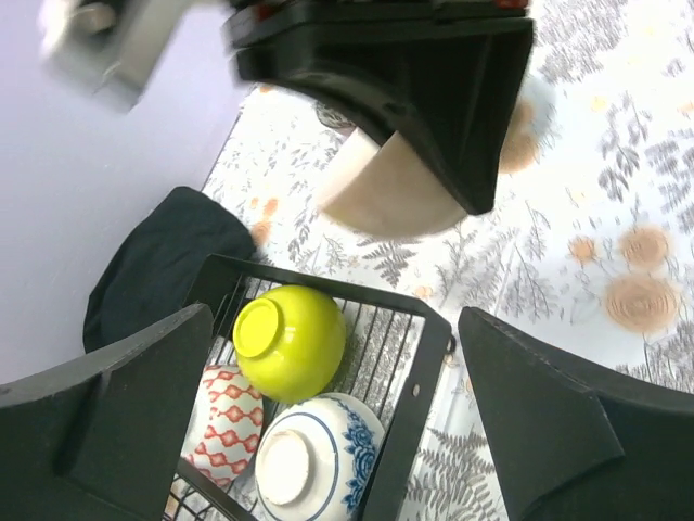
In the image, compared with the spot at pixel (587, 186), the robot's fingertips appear lower.
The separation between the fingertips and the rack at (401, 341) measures 23.8 centimeters.
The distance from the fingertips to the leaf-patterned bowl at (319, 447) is 18.4 centimeters.
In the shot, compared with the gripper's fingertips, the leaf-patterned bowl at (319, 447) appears lower.
